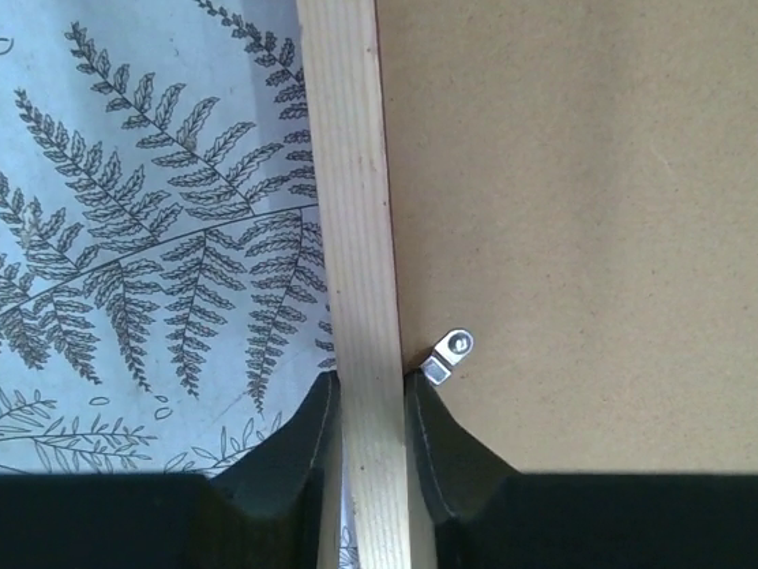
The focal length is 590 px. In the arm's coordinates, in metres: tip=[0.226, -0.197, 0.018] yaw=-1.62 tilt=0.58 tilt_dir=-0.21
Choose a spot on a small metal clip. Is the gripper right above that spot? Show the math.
Small metal clip: pixel (456, 344)
Where the gripper would land: (380, 380)
Gap right in the picture: about 0.022 m
Gap up in the picture: about 0.006 m
Picture right, in the arm's axes = (cos(yaw), sin(yaw)) = (cos(-1.62), sin(-1.62)) = (-0.049, -0.999)
Picture up, in the arm's axes = (-sin(yaw), cos(yaw)) = (0.999, -0.049)
Move = gap right * picture right + gap up * picture up = 0.022 * (-0.049, -0.999) + 0.006 * (0.999, -0.049) = (0.005, -0.022) m
New position = tip + move = (0.226, -0.197) + (0.005, -0.022) = (0.231, -0.219) m
Length of the move = sqrt(0.005^2 + (-0.022)^2) = 0.023 m
Lined up (within 0.02 m)? 0.023 >= 0.02, so no
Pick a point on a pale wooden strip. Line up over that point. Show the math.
Pale wooden strip: pixel (359, 265)
Where the gripper would land: (380, 380)
Gap right in the picture: about -0.006 m
Gap up in the picture: about 0.032 m
Picture right, in the arm's axes = (cos(yaw), sin(yaw)) = (cos(-1.62), sin(-1.62)) = (-0.049, -0.999)
Picture up, in the arm's axes = (-sin(yaw), cos(yaw)) = (0.999, -0.049)
Move = gap right * picture right + gap up * picture up = -0.006 * (-0.049, -0.999) + 0.032 * (0.999, -0.049) = (0.032, 0.004) m
New position = tip + move = (0.226, -0.197) + (0.032, 0.004) = (0.258, -0.193) m
Length of the move = sqrt(0.032^2 + 0.004^2) = 0.032 m
Already lined up (within 0.02 m)? 0.032 >= 0.02, so no
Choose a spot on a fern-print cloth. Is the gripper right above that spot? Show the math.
Fern-print cloth: pixel (70, 313)
Where the gripper would land: (380, 380)
Gap right in the picture: about -0.078 m
Gap up in the picture: about 0.015 m
Picture right, in the arm's axes = (cos(yaw), sin(yaw)) = (cos(-1.62), sin(-1.62)) = (-0.049, -0.999)
Picture up, in the arm's axes = (-sin(yaw), cos(yaw)) = (0.999, -0.049)
Move = gap right * picture right + gap up * picture up = -0.078 * (-0.049, -0.999) + 0.015 * (0.999, -0.049) = (0.019, 0.077) m
New position = tip + move = (0.226, -0.197) + (0.019, 0.077) = (0.245, -0.120) m
Length of the move = sqrt(0.019^2 + 0.077^2) = 0.079 m
Lined up (within 0.02 m)? 0.079 >= 0.02, so no
